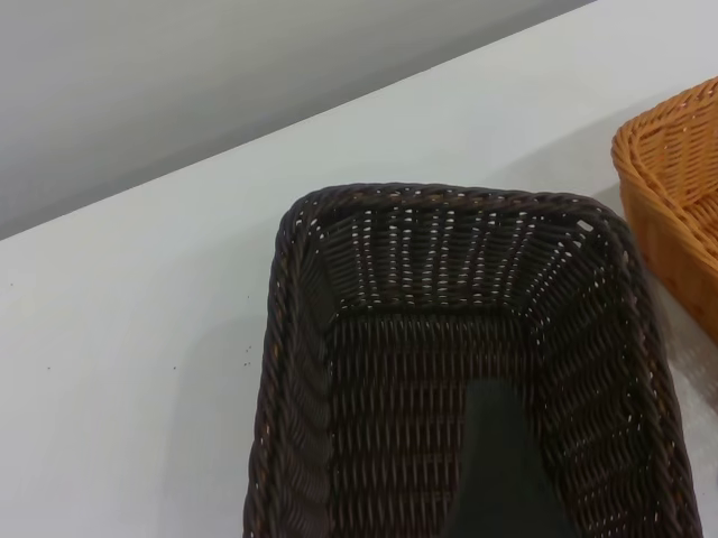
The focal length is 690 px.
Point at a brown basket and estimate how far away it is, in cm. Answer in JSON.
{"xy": [412, 290], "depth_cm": 45.8}
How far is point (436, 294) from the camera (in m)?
0.46
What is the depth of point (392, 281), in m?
0.45
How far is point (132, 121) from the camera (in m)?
0.57
